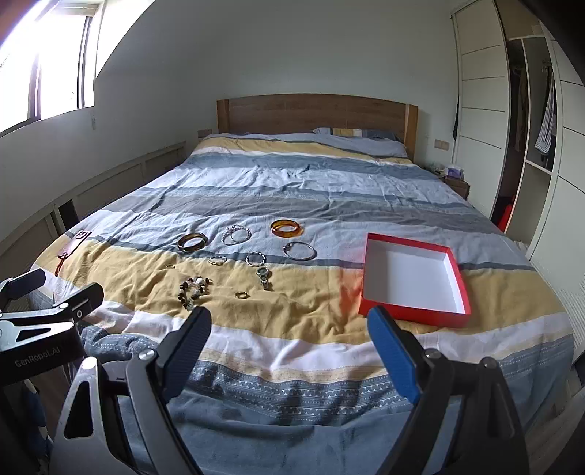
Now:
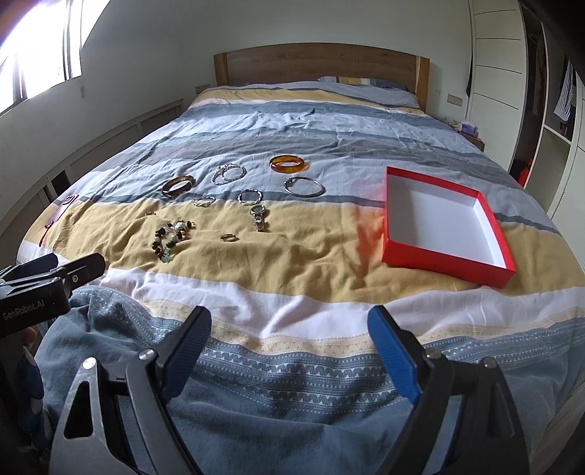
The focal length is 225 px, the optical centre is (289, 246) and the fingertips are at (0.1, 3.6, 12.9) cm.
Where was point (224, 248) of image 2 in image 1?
[240, 304]
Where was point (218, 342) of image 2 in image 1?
[242, 375]
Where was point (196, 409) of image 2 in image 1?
[230, 425]
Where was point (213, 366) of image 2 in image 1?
[241, 392]
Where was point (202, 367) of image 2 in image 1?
[233, 393]
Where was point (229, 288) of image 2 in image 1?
[245, 334]
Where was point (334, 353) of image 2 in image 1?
[320, 380]
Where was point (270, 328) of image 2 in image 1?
[276, 363]
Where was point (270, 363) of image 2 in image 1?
[279, 388]
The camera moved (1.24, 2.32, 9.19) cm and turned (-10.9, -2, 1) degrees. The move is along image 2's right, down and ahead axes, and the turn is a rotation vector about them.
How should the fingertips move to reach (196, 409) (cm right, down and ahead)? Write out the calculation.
Match in image 1: (230, 425)
Lens distortion: too large to triangulate
Estimated depth ≈ 13.4 cm
Right of the camera ≈ -7.5 cm
Down from the camera ≈ 13.1 cm
Offset = (right, down, depth) − fingertips = (-7.5, 13.1, 13.4) − (0.1, 3.6, 12.9) = (-7.6, 9.5, 0.5) cm
Between the fingers? no
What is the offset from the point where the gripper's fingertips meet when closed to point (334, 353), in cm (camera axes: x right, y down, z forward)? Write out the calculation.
Match in image 1: (320, 380)
Lens distortion: too large to triangulate
Estimated depth ≈ 17.6 cm
Right of the camera ≈ 3.9 cm
Down from the camera ≈ 9.3 cm
Offset = (right, down, depth) − fingertips = (3.9, 9.3, 17.6) − (0.1, 3.6, 12.9) = (3.8, 5.7, 4.7) cm
Between the fingers? no
